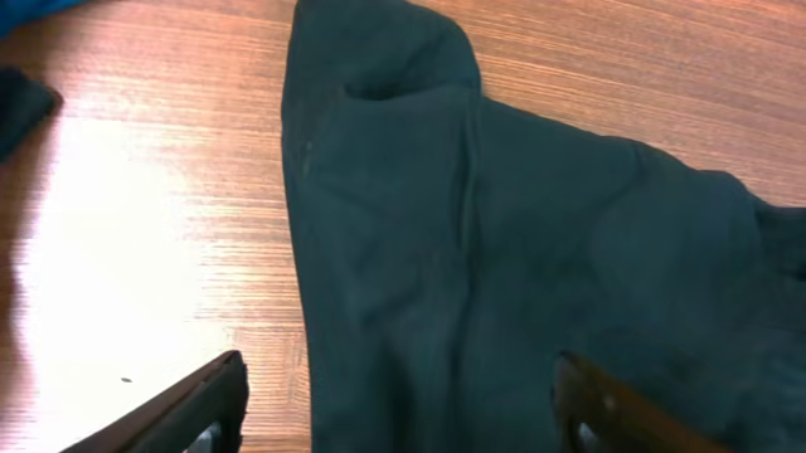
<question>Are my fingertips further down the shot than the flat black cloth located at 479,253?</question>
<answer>yes</answer>
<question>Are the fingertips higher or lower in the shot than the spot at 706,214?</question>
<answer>lower</answer>
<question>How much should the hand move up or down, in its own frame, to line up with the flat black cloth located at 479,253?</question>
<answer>down by 0.052 m</answer>
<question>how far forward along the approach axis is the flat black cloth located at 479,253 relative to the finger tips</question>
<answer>about 0.147 m</answer>
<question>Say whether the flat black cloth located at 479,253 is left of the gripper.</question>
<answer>no</answer>
